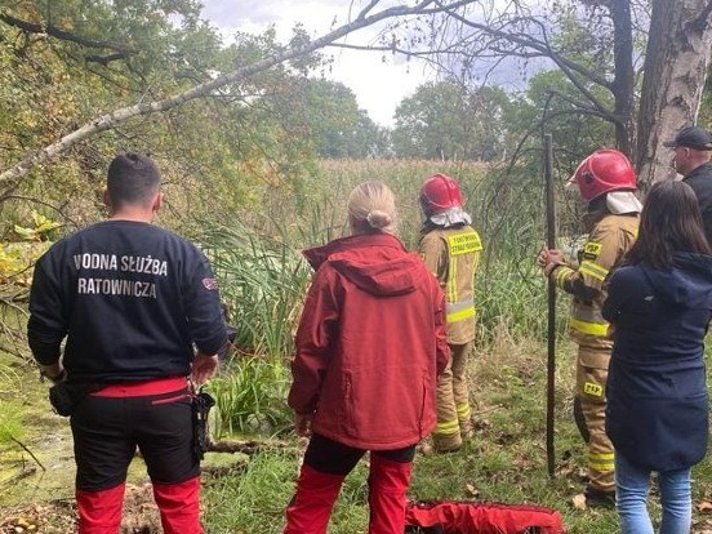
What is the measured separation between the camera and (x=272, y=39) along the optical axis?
10371mm

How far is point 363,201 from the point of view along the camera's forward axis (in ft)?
10.3

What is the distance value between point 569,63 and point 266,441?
14.7 ft

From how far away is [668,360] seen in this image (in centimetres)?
299

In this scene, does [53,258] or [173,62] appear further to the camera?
[173,62]

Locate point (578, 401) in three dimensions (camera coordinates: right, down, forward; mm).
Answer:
(1364, 827, 4382)

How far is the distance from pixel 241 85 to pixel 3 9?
9.00 ft

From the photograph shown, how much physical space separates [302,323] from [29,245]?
342 cm

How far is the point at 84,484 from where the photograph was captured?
276cm

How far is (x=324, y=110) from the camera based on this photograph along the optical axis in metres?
10.5

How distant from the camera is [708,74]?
11.8m

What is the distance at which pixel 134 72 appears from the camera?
10.9 metres

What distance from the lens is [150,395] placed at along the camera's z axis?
279cm

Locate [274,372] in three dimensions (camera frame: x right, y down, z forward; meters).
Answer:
(-0.73, 0.94, 6.41)

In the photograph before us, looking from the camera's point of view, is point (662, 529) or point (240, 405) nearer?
point (662, 529)

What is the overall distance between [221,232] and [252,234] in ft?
1.14

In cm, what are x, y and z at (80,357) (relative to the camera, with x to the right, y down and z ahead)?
(-104, 35, 274)

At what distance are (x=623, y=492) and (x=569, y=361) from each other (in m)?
4.55

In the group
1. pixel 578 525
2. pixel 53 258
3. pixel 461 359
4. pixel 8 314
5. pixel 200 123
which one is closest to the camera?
pixel 53 258

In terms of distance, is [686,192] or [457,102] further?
[457,102]

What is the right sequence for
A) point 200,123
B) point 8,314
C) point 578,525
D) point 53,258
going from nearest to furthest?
point 53,258 → point 578,525 → point 8,314 → point 200,123

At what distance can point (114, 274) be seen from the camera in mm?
2732

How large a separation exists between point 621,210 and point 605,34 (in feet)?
14.2
